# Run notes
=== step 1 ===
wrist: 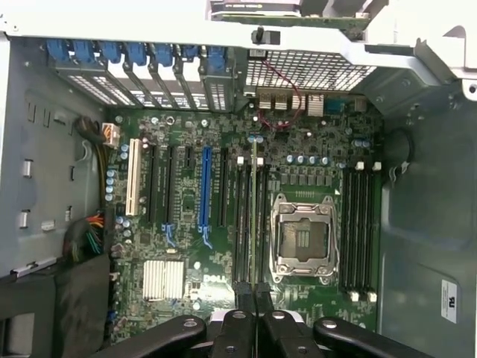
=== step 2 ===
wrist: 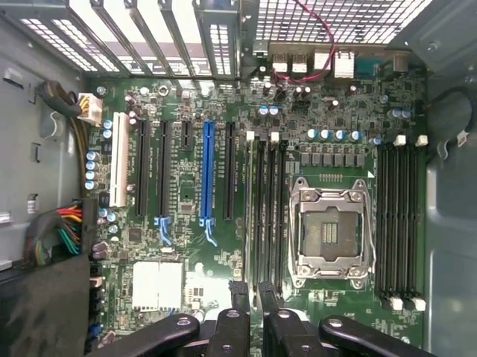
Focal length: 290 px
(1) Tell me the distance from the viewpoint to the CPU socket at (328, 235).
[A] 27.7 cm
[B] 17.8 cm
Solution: [A] 27.7 cm
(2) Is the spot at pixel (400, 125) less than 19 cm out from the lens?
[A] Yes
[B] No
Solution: [B] No
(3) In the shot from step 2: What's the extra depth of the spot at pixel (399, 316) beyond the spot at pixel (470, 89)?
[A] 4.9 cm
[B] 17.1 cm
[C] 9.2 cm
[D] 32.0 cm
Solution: [A] 4.9 cm
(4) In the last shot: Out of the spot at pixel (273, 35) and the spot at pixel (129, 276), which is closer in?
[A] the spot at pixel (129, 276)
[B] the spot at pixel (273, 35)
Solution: [B] the spot at pixel (273, 35)
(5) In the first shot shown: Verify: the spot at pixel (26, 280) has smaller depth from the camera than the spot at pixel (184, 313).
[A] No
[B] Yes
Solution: [B] Yes
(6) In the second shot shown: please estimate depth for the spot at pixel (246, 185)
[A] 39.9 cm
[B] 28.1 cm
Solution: [B] 28.1 cm
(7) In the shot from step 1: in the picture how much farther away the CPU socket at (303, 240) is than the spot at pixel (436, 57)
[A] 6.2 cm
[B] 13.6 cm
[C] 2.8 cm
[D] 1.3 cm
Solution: [B] 13.6 cm
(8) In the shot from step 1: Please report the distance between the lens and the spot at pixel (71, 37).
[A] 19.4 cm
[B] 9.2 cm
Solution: [A] 19.4 cm
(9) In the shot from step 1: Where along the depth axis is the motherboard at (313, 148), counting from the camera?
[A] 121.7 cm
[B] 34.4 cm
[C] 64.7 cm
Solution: [B] 34.4 cm
